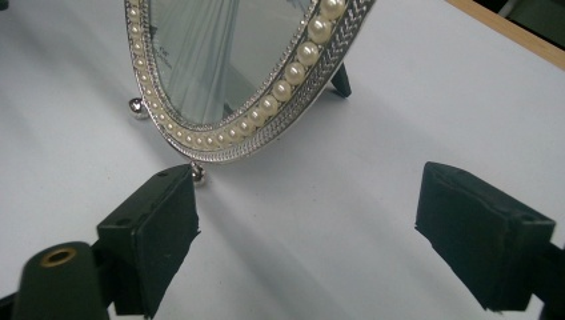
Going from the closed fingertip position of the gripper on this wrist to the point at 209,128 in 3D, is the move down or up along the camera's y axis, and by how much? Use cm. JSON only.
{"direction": "up", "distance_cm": 2.0}

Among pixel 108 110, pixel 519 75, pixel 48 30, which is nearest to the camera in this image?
pixel 108 110

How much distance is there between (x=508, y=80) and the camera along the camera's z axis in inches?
10.27

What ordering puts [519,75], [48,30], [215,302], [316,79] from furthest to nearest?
1. [519,75]
2. [48,30]
3. [215,302]
4. [316,79]

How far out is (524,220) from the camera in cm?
6.2

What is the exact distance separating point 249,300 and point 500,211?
102 millimetres

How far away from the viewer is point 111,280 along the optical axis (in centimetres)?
6.2

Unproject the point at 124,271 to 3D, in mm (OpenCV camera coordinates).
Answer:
(-35, 25, 63)

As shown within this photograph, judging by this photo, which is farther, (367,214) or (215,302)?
(367,214)

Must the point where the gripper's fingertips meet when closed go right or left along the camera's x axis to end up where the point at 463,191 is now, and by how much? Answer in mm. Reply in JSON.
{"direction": "right", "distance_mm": 39}

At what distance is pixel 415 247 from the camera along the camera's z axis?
6.12 inches

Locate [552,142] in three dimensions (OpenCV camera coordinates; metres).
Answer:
(0.212, -0.014, 0.225)

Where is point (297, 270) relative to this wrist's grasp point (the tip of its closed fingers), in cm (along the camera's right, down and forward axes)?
(-0.1, 4.6, 2.6)

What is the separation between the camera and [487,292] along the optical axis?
6.9 cm

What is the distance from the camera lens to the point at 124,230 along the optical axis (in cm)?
6.1

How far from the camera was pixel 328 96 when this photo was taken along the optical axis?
207 mm

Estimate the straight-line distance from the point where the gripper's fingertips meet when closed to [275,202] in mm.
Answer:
47

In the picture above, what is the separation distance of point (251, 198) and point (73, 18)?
0.19m

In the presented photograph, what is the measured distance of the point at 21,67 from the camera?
0.573 feet

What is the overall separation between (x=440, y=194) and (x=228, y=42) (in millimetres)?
95

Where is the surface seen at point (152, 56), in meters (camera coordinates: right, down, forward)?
(-0.066, -0.053, 0.147)

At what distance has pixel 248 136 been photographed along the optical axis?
11.6 cm

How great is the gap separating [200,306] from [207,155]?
6.6cm

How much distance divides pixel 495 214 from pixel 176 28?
141mm

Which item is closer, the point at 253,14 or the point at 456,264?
the point at 456,264

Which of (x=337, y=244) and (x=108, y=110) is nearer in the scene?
(x=337, y=244)

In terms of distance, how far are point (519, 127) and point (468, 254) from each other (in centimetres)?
21.3
